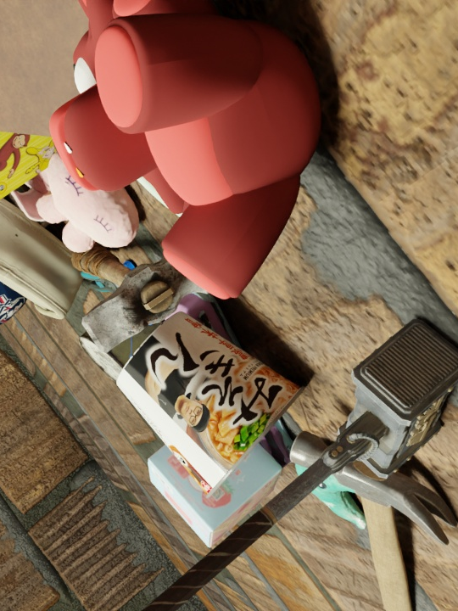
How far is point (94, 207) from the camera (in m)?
0.71
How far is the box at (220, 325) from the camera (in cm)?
76.3
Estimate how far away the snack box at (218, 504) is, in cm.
77.3
